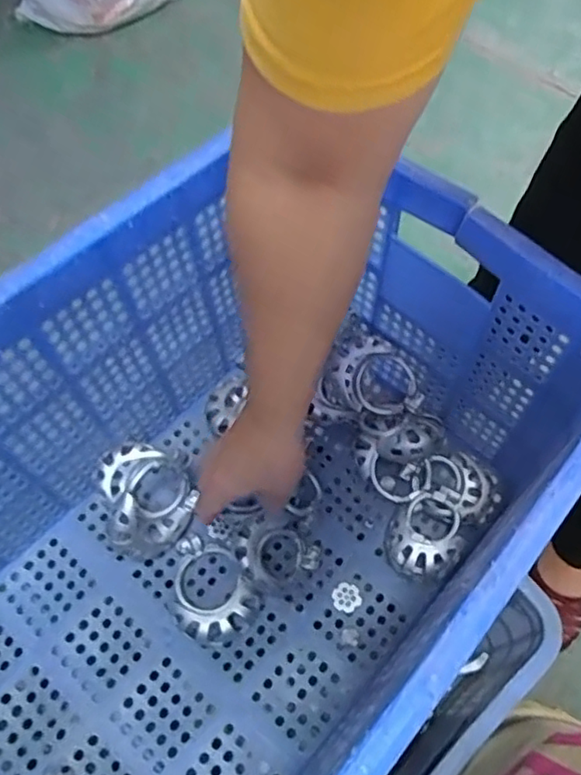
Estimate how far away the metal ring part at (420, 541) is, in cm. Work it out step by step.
Endpoints: (425, 494), (424, 578)
Physical size ≈ 8.0 cm
Size in pixels = √((425 - 424)² + (578 - 494)²) = 84 px
Focal length ≈ 620 px
Distance from the camera = focal length · physical size / size in pixels = 620 · 8.0 / 84 = 59.0 cm
